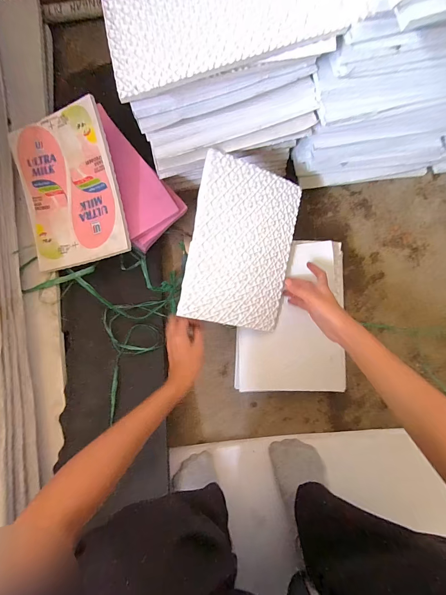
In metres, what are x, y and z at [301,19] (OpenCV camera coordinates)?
(0.097, -0.344, 0.346)

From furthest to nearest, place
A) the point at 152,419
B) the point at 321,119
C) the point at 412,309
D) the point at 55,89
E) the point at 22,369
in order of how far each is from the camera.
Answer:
the point at 55,89 > the point at 412,309 > the point at 22,369 > the point at 321,119 > the point at 152,419

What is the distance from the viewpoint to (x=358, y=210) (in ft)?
2.020

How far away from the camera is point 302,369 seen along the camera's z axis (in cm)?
50.6

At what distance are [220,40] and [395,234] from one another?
48.8cm

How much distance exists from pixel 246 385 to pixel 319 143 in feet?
1.498

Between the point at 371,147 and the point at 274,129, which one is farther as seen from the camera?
the point at 371,147

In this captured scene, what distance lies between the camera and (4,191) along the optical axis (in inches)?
21.58

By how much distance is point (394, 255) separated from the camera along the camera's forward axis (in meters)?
0.599

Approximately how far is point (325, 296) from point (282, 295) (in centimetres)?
10.4

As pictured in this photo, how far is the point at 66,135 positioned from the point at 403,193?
696 mm

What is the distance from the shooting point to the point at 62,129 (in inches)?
20.30

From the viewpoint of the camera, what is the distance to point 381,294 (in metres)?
0.587

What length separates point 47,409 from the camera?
0.517m

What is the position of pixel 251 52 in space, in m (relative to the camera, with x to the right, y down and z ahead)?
(0.035, -0.300, 0.343)

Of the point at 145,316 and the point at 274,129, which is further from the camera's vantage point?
the point at 145,316

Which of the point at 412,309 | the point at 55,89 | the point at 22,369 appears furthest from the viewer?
the point at 55,89

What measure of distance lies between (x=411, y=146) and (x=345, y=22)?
0.308 metres

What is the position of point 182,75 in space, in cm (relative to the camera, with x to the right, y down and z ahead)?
(-4.9, -27.1, 34.3)

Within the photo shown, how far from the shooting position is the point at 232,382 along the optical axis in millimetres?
567

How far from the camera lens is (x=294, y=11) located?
348 millimetres

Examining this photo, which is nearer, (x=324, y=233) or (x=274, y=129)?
(x=274, y=129)

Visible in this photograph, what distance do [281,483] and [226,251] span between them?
413mm
